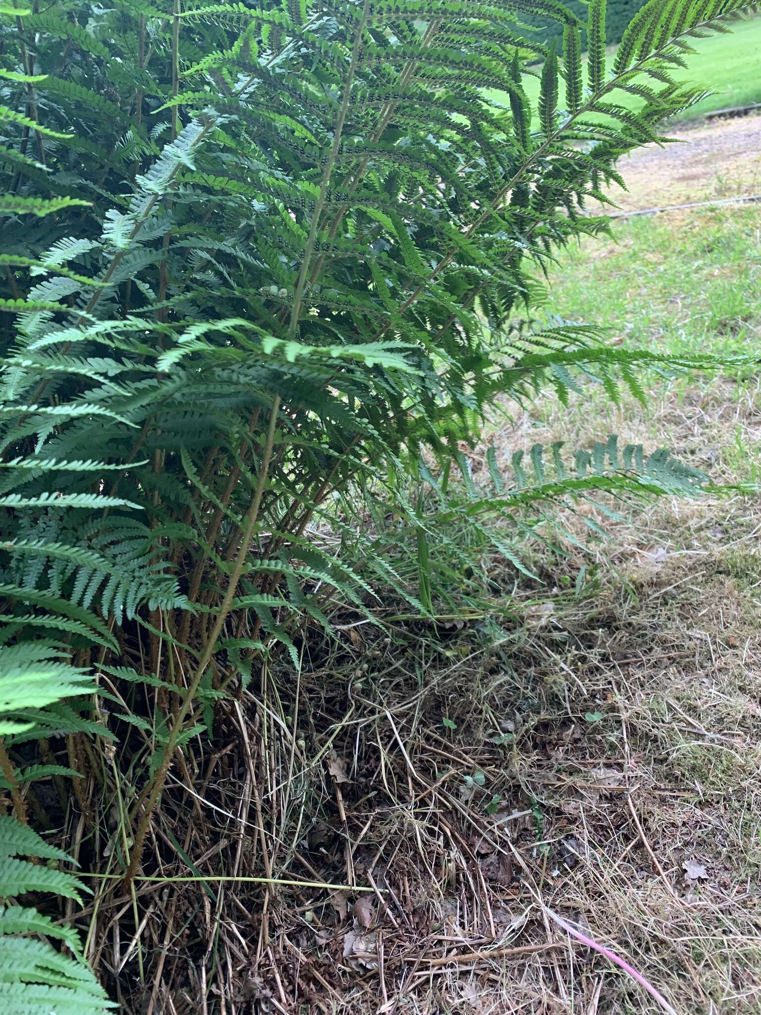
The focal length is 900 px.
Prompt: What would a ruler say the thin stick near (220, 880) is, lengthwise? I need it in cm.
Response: 31.5

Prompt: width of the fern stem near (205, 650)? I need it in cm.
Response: 1.2

